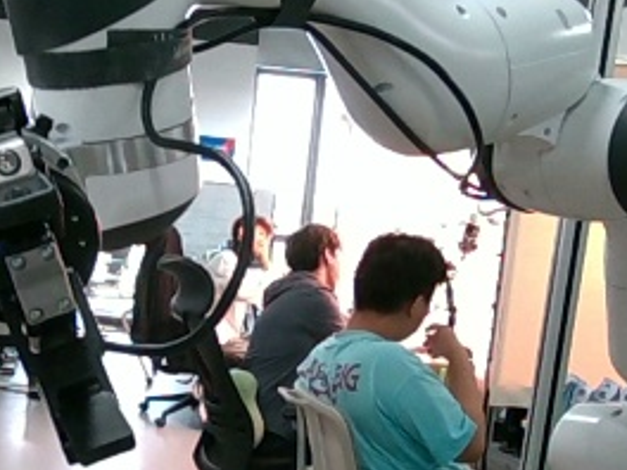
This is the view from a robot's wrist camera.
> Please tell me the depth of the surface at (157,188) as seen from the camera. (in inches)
Around 20.8 inches.
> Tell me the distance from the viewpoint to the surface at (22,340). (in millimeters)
Estimated at 383 millimeters.
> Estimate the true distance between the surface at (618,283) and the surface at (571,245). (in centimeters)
Looks like 69.8 centimeters.
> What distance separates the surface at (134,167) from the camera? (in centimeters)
Somewhere near 51.8 centimeters.
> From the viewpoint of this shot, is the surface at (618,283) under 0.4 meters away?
No.
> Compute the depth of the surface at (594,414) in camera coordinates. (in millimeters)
The camera is 882 millimeters from the surface at (594,414).
